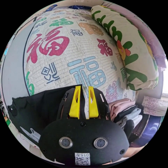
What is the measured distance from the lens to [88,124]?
0.046 meters

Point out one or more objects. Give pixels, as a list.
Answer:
- printed quilt [70,52]
- pillow [126,49]
- shirt [40,108]

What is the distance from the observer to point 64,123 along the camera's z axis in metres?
0.044

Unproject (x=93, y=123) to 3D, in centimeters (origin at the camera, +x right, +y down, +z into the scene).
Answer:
(0.9, 4.3, 4.6)

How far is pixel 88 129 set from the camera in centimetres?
4.1

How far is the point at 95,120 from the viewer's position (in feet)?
0.161

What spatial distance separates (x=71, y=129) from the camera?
40mm

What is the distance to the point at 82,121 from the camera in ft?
0.161

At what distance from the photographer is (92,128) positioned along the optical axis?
0.041 m

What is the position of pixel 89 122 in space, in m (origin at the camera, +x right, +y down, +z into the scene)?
(0.004, 0.042, 0.047)

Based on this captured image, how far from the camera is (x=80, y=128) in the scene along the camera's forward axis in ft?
0.135
